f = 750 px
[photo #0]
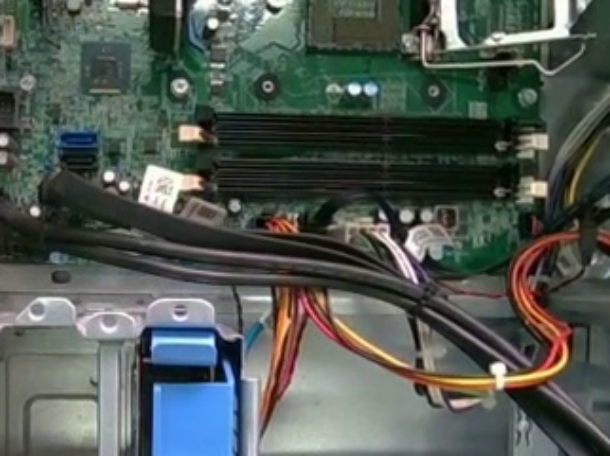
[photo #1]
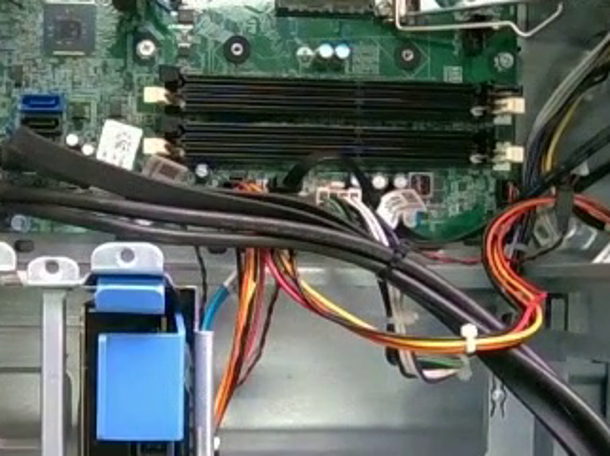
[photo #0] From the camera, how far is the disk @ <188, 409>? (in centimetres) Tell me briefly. About 18.7 cm from the camera.
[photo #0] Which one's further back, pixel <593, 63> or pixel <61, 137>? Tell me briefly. Pixel <593, 63>, by depth.
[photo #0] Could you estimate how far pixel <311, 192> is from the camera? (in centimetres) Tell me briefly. Roughly 33.6 cm from the viewpoint.
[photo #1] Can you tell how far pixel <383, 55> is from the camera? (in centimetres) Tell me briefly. Estimated at 34.4 cm.
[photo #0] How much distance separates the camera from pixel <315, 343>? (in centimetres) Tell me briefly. 35.8 cm, roughly.
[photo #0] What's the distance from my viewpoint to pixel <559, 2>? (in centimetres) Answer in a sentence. I'd say 34.7 cm.
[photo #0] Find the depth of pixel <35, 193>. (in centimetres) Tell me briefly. Maybe 31.7 cm.
